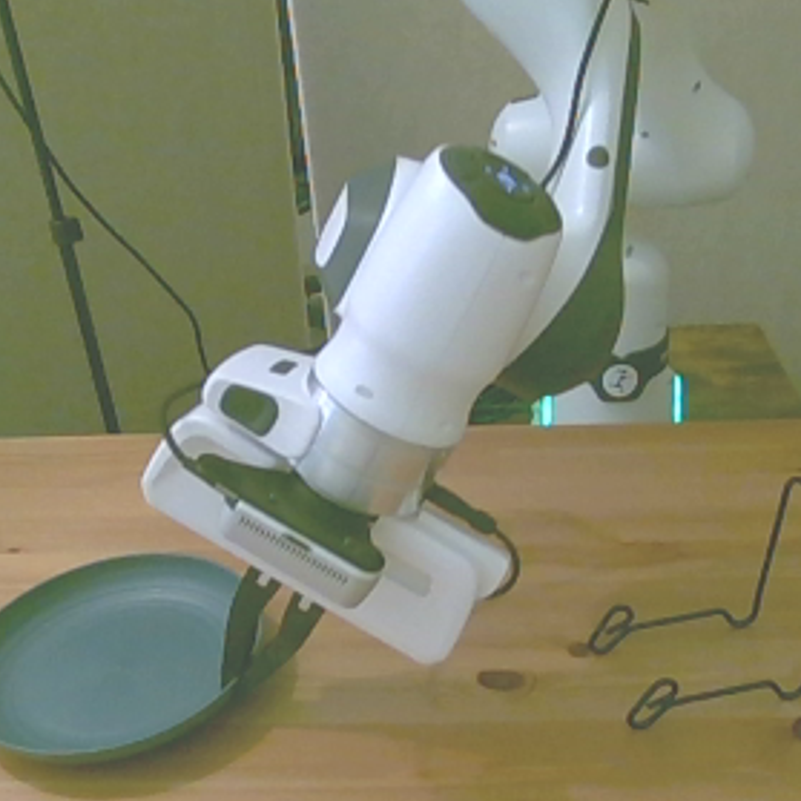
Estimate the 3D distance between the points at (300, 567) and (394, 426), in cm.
11.5
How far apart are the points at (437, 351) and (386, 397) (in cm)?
3.6
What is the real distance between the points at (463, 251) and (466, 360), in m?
0.05
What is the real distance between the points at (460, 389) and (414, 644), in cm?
15.5
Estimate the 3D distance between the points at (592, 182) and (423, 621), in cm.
27.6
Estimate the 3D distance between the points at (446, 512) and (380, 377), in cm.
9.4
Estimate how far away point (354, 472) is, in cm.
56.7
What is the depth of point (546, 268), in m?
0.54
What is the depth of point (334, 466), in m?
0.57
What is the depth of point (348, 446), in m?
0.56
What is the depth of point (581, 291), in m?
0.63
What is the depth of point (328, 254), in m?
0.59
